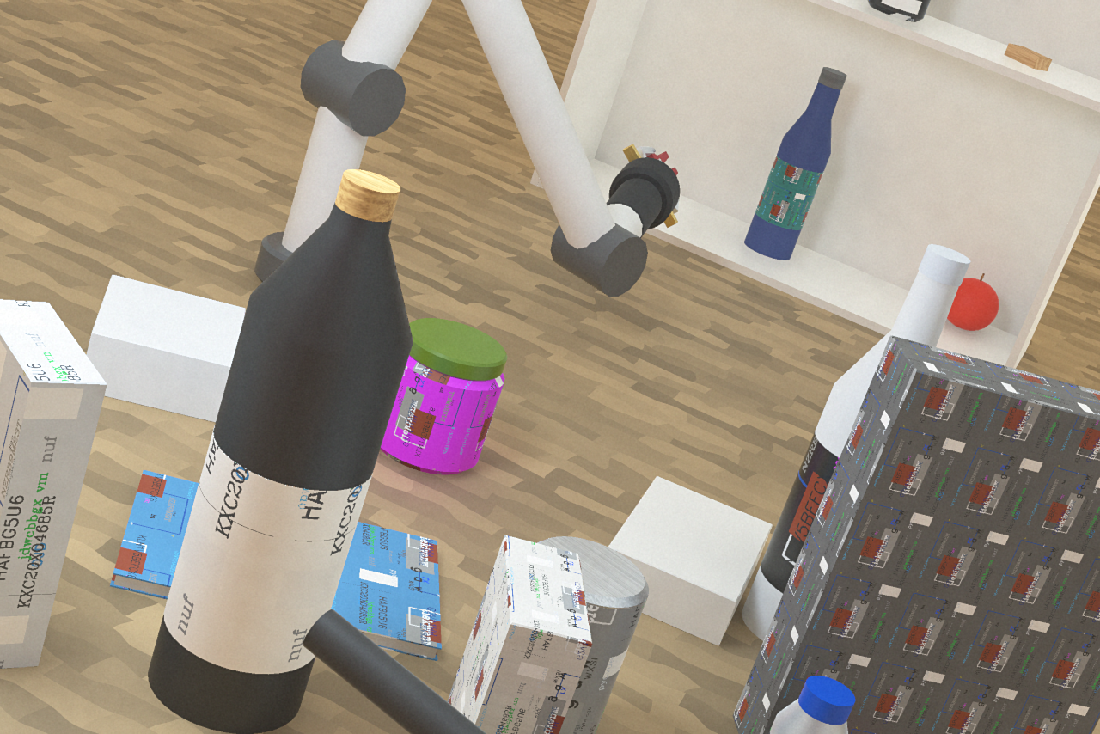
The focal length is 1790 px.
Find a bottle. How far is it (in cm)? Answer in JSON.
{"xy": [286, 471], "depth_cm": 92.1}
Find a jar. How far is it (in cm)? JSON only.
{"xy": [445, 397], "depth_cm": 132.3}
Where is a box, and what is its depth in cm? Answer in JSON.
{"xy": [164, 347], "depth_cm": 129.4}
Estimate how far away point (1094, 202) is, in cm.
320.9
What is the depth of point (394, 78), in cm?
153.9
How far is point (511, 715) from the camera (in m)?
0.869
